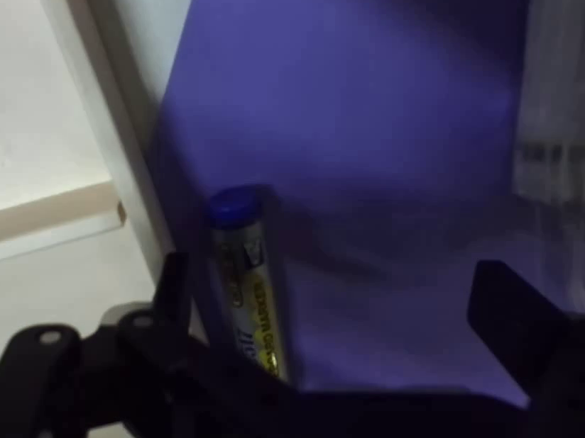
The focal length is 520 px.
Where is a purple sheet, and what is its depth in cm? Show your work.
Position in the image: (341, 98)
Opposite edges: (155, 180), (509, 180)
Span in pixels = 509 - 155 = 354 px
Physical span ~ 12.3 cm
Distance from the camera = focal length * physical span / span in pixels = 520 * 12.3 / 354 = 18.1 cm
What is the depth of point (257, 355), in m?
0.187
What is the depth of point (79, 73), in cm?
13.9
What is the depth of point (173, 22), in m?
0.158
